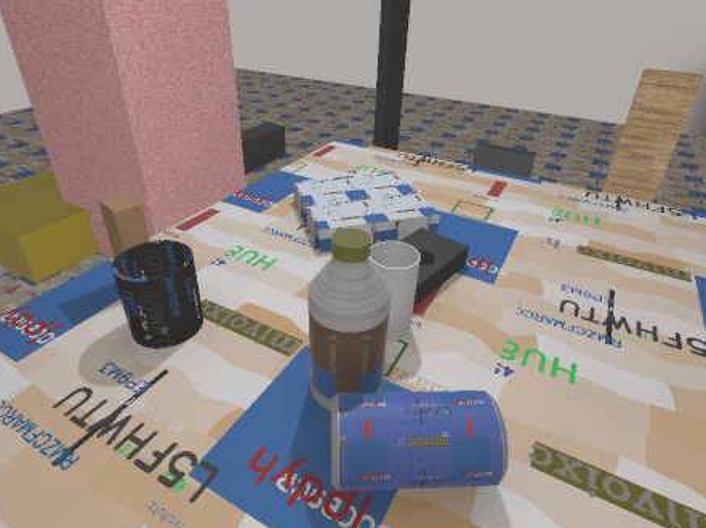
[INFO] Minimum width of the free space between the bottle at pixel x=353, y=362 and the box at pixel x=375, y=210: 7.8 inches
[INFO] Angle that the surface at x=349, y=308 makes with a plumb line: 32°
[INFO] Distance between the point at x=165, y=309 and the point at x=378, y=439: 9.6 inches
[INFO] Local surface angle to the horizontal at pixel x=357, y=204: 0°
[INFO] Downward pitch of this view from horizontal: 34°
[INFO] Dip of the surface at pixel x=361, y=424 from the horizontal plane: 18°
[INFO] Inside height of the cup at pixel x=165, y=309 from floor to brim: 3.1 inches
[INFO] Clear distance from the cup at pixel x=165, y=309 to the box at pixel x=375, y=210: 7.0 inches
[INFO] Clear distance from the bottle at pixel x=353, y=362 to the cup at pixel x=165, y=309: 5.4 inches
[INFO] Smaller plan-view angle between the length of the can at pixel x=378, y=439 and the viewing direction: 86°
